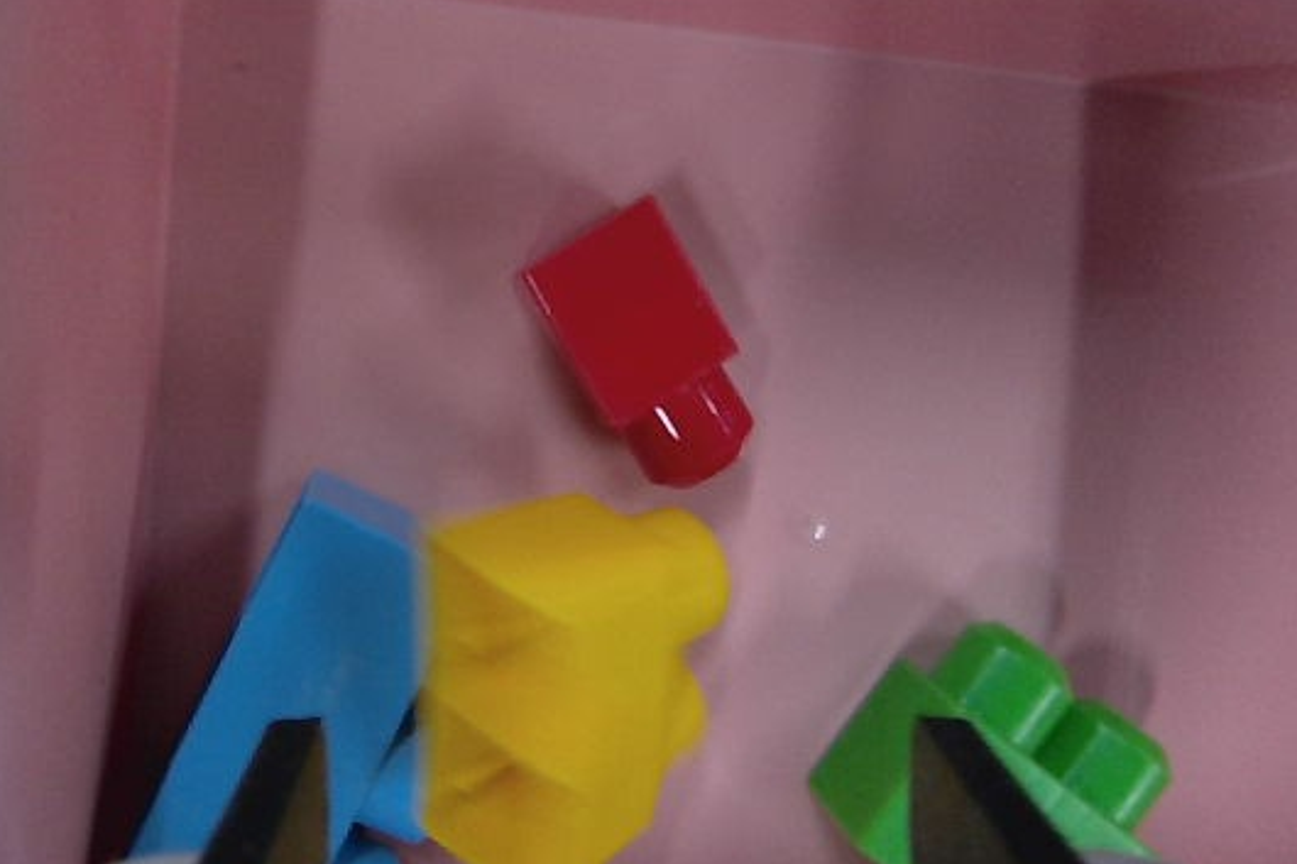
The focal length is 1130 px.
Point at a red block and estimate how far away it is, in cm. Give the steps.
Position in the image: (630, 314)
Endpoints: (585, 234), (718, 470)
Size in pixels = √((718 - 585)² + (470 - 234)²) = 271 px
Actual size ≈ 5.9 cm
Distance = focal length · actual size / size in pixels = 1130 · 5.9 / 271 = 24.6 cm
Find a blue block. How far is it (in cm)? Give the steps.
Position in the image: (326, 642)
Endpoints: (223, 660), (395, 742)
Size in pixels = √((395 - 223)² + (742 - 660)²) = 191 px
Actual size ≈ 3.9 cm
Distance = focal length · actual size / size in pixels = 1130 · 3.9 / 191 = 23.1 cm
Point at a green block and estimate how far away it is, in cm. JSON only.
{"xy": [1082, 759], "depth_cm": 25.6}
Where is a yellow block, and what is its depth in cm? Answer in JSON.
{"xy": [566, 605], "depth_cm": 18.3}
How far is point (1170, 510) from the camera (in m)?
0.284
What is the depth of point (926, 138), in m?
0.271
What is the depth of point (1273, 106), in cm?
28.1
